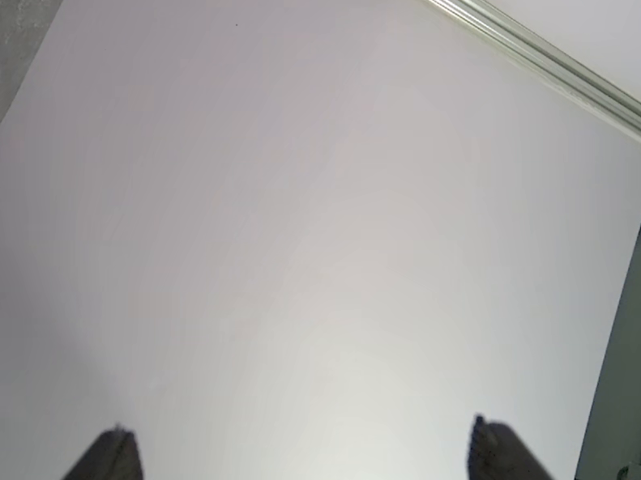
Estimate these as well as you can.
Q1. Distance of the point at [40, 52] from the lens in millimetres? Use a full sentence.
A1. The camera's distance to the point at [40, 52] comes out to 584 millimetres.

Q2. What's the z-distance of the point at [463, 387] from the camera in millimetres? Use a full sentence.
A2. The camera's distance to the point at [463, 387] comes out to 836 millimetres.

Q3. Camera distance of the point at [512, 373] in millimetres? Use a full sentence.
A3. The estimated depth of the point at [512, 373] from the camera is 868 millimetres.

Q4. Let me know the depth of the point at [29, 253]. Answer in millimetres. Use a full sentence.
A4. Seen from the camera, the point at [29, 253] lies at a depth of 600 millimetres.

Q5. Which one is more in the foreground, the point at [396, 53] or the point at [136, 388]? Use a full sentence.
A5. Of the point at [136, 388] and the point at [396, 53], the one nearer the lens is the point at [136, 388].

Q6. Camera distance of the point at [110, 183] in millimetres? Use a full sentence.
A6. The point at [110, 183] appears at a camera distance of 628 millimetres.

